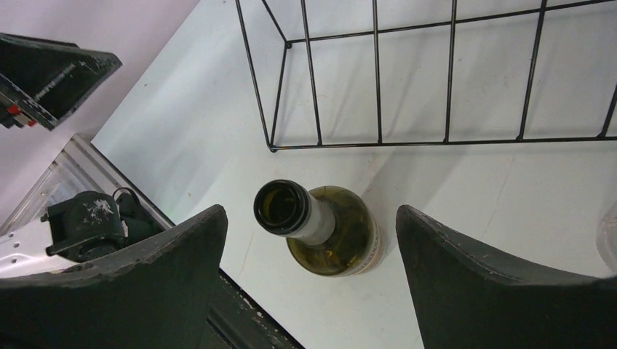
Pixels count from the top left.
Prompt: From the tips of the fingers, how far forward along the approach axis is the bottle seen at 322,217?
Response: 0.6 in

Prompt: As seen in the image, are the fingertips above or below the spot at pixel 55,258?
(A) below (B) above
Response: (B) above

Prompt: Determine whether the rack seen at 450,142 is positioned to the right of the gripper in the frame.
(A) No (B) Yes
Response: (B) Yes

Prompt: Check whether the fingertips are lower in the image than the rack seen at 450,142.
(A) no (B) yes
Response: (B) yes

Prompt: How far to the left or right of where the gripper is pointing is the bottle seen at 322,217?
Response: Right 0.3 in

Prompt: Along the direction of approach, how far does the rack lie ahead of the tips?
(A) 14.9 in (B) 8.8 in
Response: (B) 8.8 in

